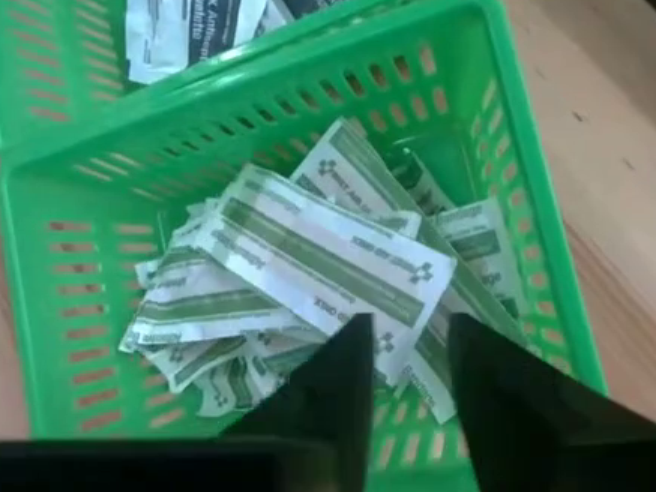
- Range to the spot at pixel (358, 65)?
A. 230 mm B. 128 mm C. 410 mm
- B
- I'm trying to figure out how much farther back the spot at pixel (84, 110) is than the spot at pixel (30, 365). Any idea?
A. 83 mm B. 172 mm C. 40 mm
- C
- I need to know: is the spot at pixel (491, 386) nearer the camera than the spot at pixel (487, 39) is?
A. Yes B. No
- A
